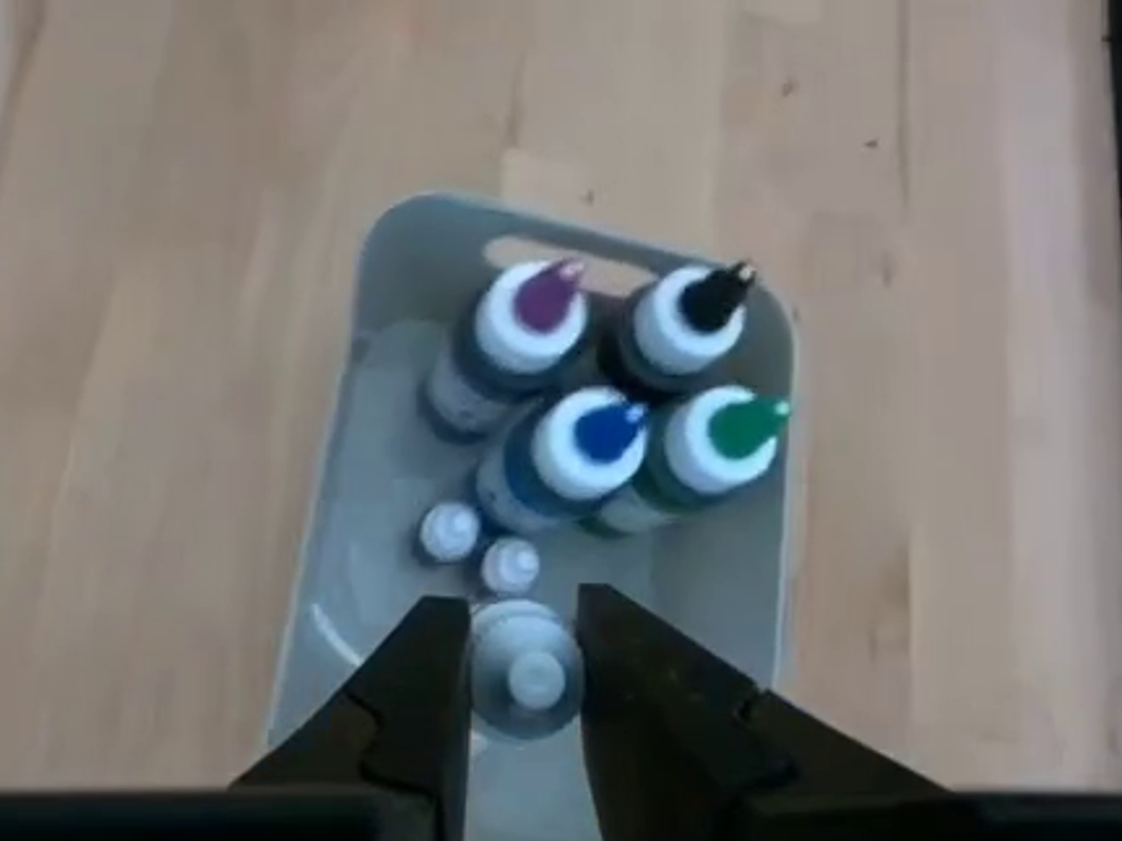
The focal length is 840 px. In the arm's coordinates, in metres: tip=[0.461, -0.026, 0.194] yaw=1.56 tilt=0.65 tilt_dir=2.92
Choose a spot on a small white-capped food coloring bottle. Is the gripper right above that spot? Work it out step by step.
Small white-capped food coloring bottle: at (519, 654)
Spot straight below the gripper: (520, 617)
Error right in the picture ~ -0.005 m
Error up in the picture ~ -0.006 m
Picture right, in the arm's axes = (cos(yaw), sin(yaw)) = (cos(1.56), sin(1.56)) = (0.011, 1.000)
Picture up, in the arm's axes = (-sin(yaw), cos(yaw)) = (-1.000, 0.011)
Move = error right * picture right + error up * picture up = -0.005 * (0.011, 1.000) + (-0.006) * (-1.000, 0.011) = (0.006, -0.005) m
Target = tip + move = (0.461, -0.026) + (0.006, -0.005) = (0.467, -0.031) m
Distance to move = sqrt(0.006**2 + (-0.005)**2) = 0.008 m
Lined up (within 0.02 m)? 0.008 < 0.02, so yes
